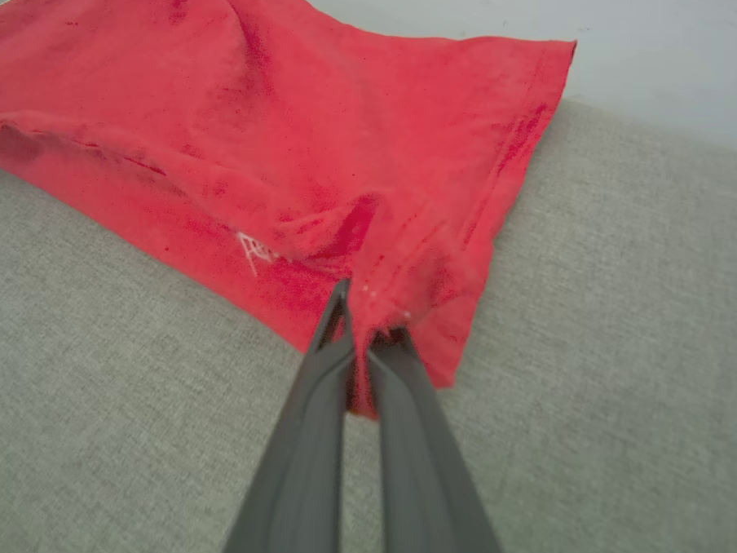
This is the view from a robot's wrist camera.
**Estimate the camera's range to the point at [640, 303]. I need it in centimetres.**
17.4 cm

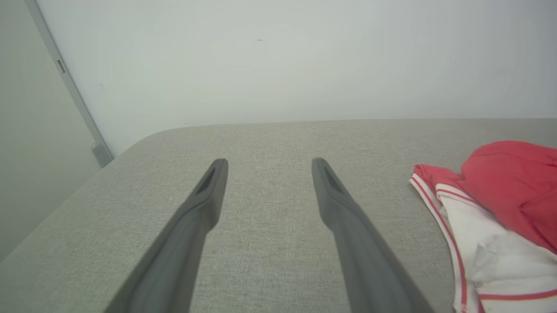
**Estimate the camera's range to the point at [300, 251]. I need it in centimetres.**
21.0 cm

